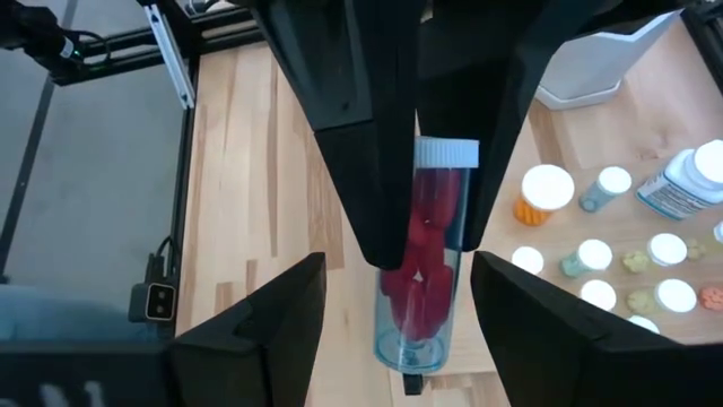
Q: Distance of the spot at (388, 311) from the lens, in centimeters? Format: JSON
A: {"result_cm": 9.8}
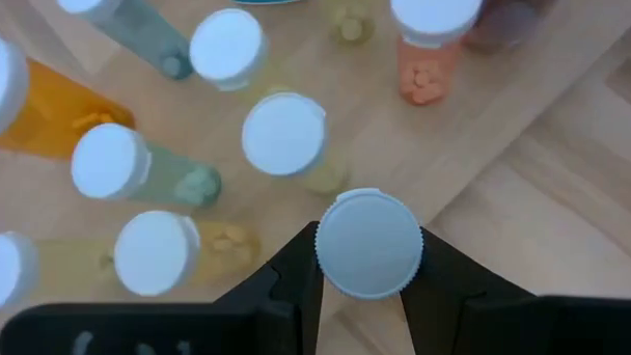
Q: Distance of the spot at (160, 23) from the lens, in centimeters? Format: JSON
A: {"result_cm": 15.9}
